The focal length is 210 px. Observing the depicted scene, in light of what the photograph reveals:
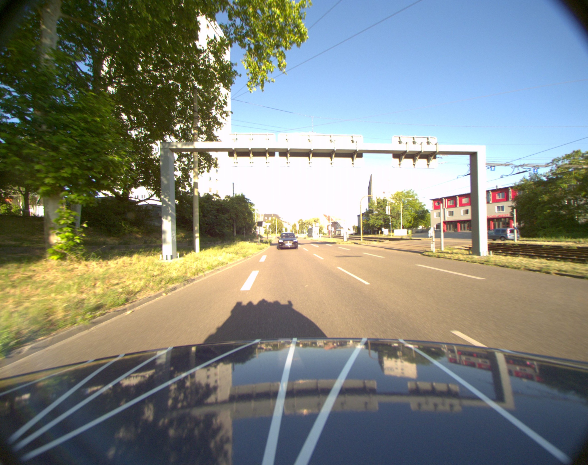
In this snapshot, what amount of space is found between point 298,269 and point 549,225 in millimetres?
41933

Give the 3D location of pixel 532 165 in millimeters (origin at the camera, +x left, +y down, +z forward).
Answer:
(-16808, -4859, 14604)

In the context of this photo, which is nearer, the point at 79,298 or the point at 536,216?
the point at 79,298

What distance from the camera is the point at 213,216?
27.8 m

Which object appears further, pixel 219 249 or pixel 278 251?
pixel 278 251

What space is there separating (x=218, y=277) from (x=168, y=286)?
2.27 metres

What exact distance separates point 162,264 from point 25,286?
4.12m

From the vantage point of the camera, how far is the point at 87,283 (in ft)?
18.4

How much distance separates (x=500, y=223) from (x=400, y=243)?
57211 millimetres

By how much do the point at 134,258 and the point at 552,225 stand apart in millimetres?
48593

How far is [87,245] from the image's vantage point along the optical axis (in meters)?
12.9

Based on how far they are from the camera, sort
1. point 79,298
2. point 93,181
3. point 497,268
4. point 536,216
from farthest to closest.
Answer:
point 536,216, point 497,268, point 93,181, point 79,298

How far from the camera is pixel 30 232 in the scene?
12316 millimetres

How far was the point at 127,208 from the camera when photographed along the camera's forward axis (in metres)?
18.8

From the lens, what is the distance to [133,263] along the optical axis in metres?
8.80

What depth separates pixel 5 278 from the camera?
5517mm

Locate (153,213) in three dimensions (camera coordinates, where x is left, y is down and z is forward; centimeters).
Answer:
(1693, -260, 2468)

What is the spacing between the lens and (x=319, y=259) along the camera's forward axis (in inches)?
480

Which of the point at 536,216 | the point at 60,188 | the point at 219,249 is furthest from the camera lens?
the point at 536,216

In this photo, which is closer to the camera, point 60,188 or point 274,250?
point 60,188

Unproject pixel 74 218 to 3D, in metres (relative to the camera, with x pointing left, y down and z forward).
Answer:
(6.61, -0.47, 6.18)

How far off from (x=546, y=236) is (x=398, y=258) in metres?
32.6

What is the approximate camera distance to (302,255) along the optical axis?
48.1 ft
